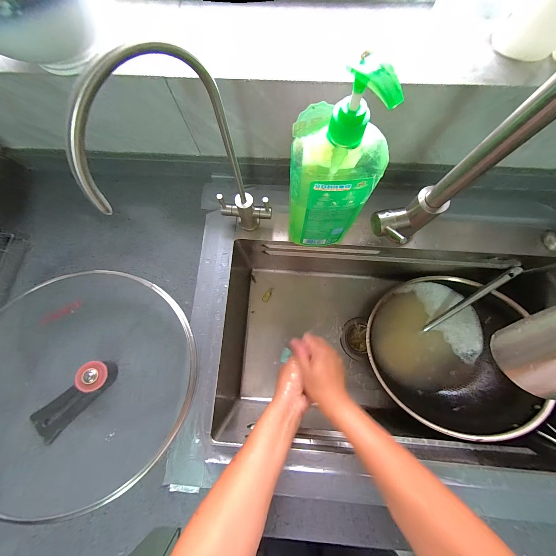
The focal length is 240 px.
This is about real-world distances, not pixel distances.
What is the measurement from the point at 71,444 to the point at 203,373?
0.788 feet

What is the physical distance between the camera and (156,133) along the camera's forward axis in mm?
431

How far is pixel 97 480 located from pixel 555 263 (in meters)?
0.883

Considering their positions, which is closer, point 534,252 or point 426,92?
point 426,92

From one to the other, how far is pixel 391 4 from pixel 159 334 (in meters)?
0.618

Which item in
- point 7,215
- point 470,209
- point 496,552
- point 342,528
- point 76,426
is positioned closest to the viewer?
point 496,552

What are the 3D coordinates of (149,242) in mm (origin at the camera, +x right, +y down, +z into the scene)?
(-255, -72, 469)

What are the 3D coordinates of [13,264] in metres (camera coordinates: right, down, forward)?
(-0.490, -0.025, 0.436)

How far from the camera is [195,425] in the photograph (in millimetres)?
389

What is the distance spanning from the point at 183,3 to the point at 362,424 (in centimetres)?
65.7

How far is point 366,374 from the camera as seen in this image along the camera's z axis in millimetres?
604

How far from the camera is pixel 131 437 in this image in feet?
1.231

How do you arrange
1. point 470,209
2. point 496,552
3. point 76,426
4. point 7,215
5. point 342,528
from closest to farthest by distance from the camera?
1. point 496,552
2. point 342,528
3. point 76,426
4. point 7,215
5. point 470,209

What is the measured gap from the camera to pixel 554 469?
396mm

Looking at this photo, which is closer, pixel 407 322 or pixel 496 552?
pixel 496 552

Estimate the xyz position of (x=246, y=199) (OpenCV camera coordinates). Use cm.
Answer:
(-5.3, -13.1, 39.2)

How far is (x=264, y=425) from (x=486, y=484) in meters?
0.356

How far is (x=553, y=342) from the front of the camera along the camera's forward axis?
149mm

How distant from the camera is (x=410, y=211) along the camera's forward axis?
1.213 ft

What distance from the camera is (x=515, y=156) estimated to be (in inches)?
16.26

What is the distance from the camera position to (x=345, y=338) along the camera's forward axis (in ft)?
2.083

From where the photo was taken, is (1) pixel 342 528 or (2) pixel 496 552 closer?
(2) pixel 496 552

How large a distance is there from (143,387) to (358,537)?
40.6 centimetres
